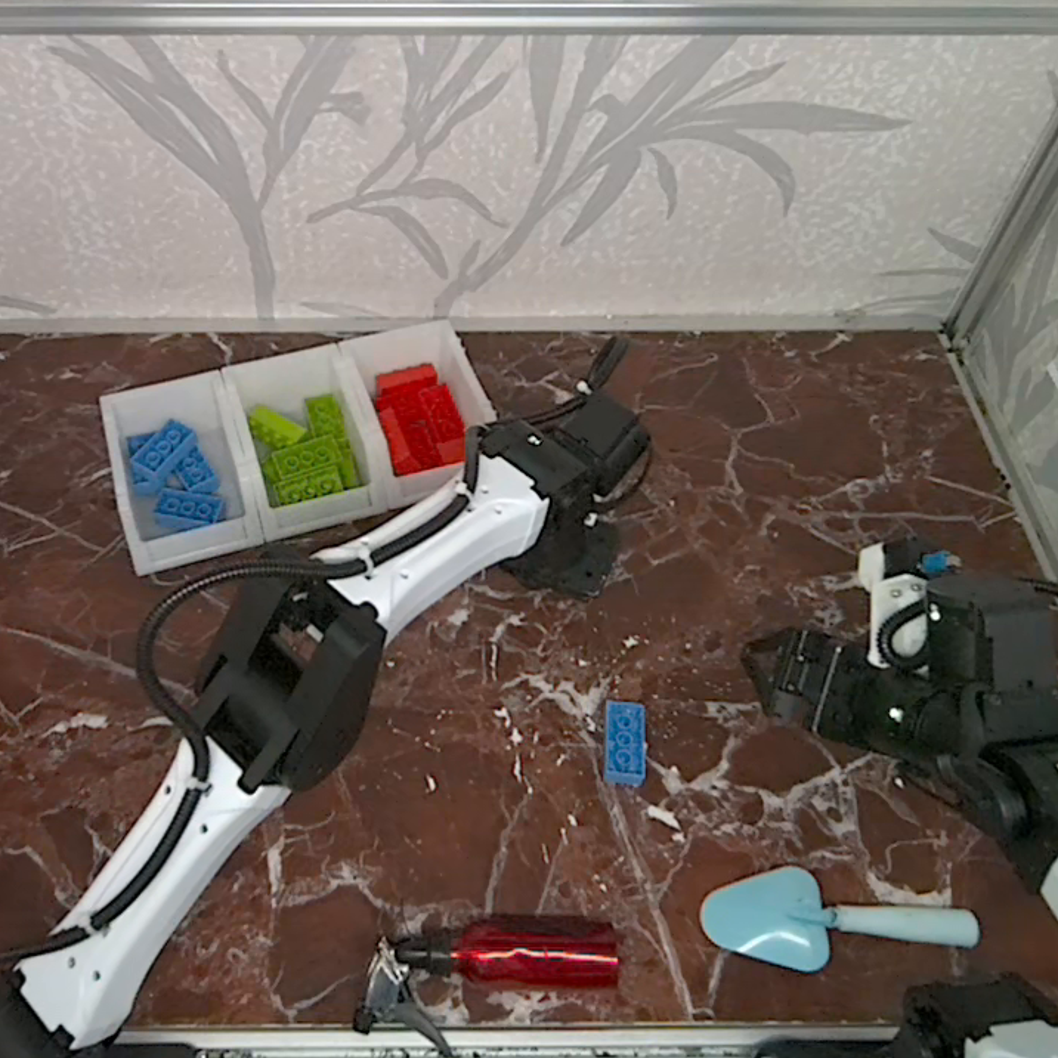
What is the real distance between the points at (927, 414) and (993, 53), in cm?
36.3
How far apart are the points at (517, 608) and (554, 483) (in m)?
0.280
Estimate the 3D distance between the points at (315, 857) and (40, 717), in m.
0.272
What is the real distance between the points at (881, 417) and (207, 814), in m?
0.837
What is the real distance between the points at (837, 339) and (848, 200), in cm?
16.2
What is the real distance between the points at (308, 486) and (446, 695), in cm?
24.2
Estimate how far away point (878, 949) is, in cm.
81.6
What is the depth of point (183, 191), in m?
1.135
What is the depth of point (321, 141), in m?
1.094
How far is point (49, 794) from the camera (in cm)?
89.8
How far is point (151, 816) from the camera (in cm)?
66.0
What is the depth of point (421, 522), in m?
0.690
